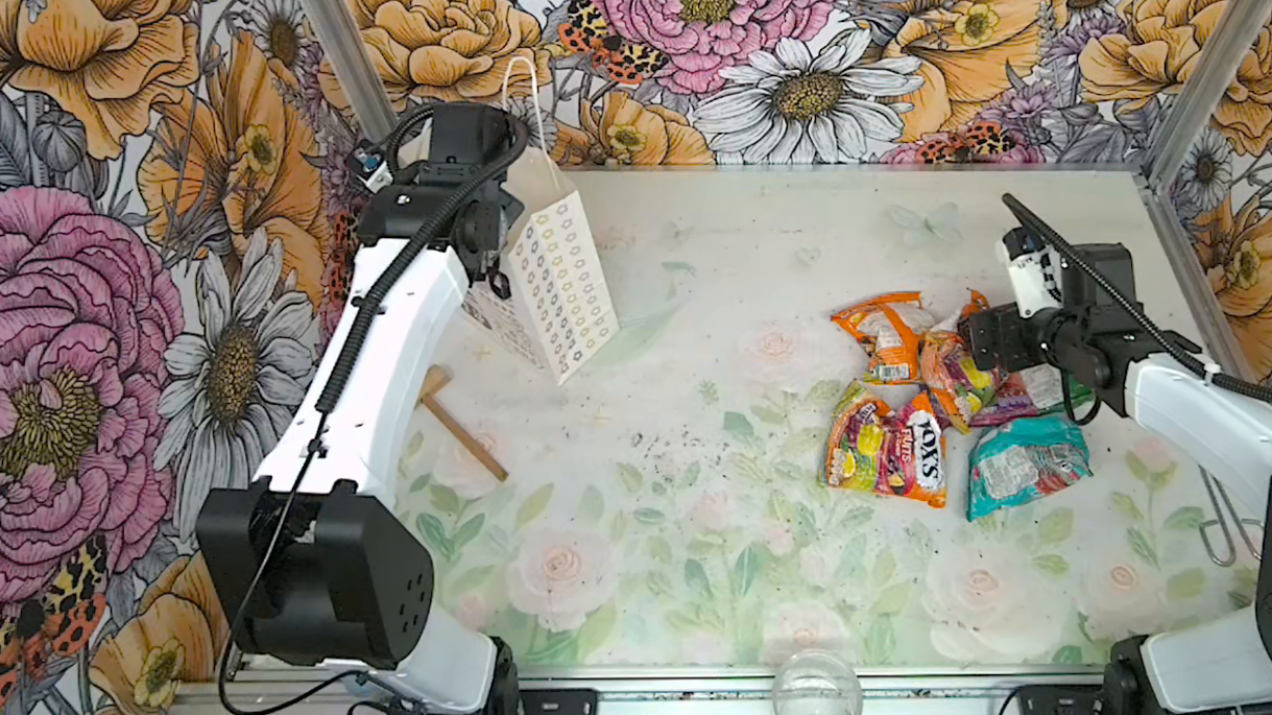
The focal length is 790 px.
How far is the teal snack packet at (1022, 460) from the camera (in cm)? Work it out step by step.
True span ≈ 9.2 cm
Opposite edges: (1010, 419), (1034, 500)
Span in pixels = √((1034 − 1010)² + (500 − 419)²) = 84 px
Distance = focal length × true span / span in pixels = 790 × 9.2 / 84 = 86.5 cm
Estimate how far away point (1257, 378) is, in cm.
105.2
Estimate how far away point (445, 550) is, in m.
0.865
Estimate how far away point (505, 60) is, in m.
1.124
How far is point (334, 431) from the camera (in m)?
0.453
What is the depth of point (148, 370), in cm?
74.5
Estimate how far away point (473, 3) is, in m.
1.051
